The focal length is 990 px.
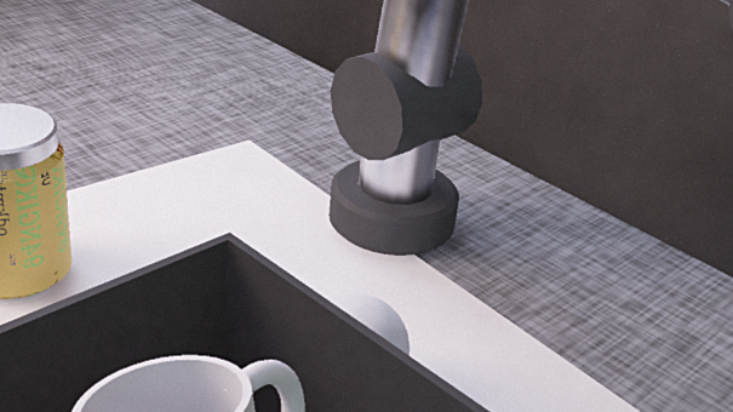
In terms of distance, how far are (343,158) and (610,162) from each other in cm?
28.5

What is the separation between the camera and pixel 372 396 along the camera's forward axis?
0.490 m

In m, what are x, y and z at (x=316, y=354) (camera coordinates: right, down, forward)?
(-0.026, 0.076, 0.513)

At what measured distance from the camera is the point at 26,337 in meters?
0.469

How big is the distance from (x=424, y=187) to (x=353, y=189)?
5.6 centimetres

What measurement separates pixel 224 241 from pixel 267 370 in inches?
5.68

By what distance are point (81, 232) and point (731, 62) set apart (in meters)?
0.565

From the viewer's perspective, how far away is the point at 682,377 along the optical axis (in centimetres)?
66.4

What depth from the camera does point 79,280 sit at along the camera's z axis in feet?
2.285

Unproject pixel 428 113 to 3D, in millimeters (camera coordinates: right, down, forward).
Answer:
(44, -66, 706)

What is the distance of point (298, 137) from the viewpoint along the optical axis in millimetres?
915

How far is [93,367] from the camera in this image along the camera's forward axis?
20.03 inches

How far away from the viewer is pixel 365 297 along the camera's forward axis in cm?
59.7

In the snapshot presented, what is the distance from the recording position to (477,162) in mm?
905

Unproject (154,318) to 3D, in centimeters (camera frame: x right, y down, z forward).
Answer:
(-11.1, 5.9, 52.5)

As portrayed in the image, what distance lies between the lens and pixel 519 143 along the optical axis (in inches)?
42.07
